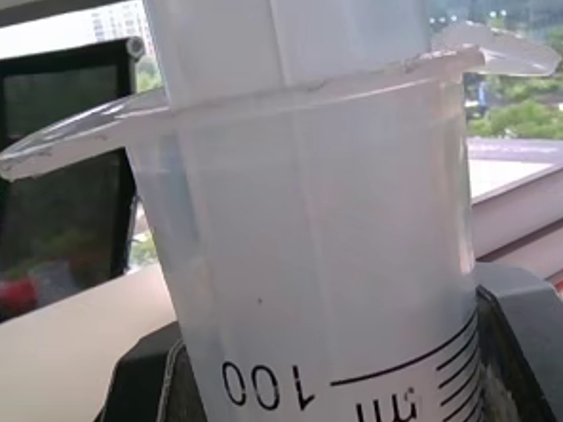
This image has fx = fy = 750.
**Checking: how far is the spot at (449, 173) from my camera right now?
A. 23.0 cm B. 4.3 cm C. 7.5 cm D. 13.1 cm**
C

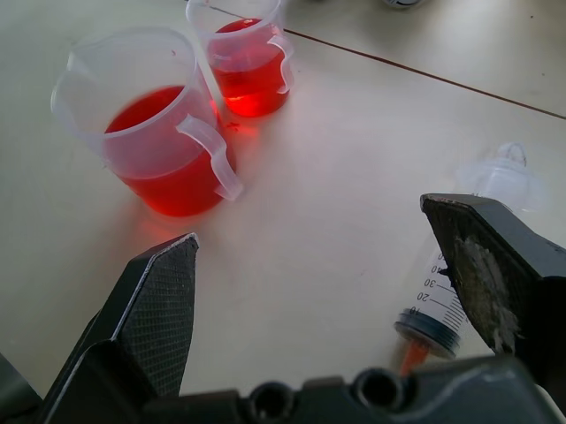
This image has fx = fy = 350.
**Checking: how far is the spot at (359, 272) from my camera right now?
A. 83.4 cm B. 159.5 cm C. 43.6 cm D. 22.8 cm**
D

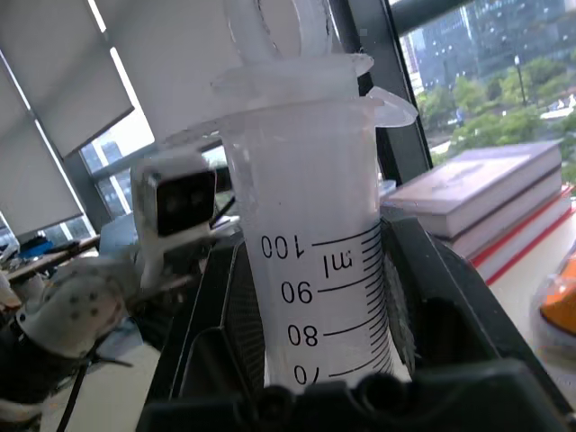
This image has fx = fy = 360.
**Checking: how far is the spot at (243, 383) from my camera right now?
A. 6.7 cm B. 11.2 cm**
A

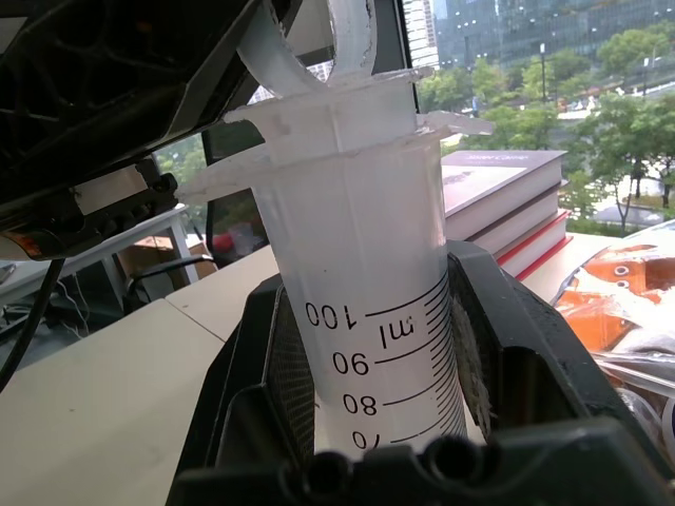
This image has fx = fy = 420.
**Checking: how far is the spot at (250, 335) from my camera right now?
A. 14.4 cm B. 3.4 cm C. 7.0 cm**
C

